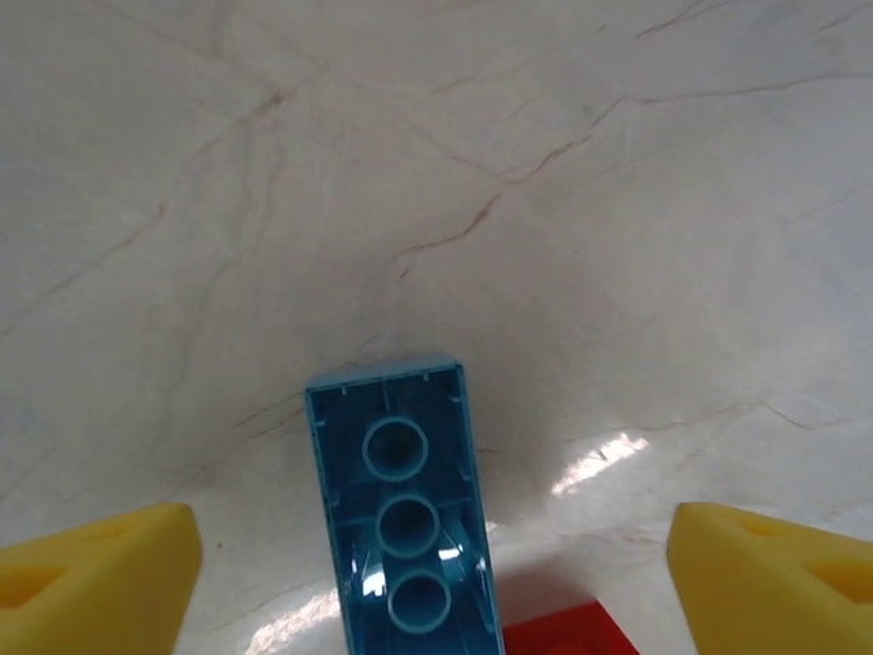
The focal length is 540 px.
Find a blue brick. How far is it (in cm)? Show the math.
Location: (389, 423)
Edge pixels: (328, 526), (480, 503)
Apparent span = sqrt((480 - 328)**2 + (526 - 503)**2) = 154 px
Actual span ~ 3.1 cm
Distance from the camera = focal length * actual span / apparent span = 540 * 3.1 / 154 = 10.9 cm
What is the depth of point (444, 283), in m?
0.128
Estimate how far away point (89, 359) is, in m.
0.119
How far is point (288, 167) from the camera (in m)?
0.122
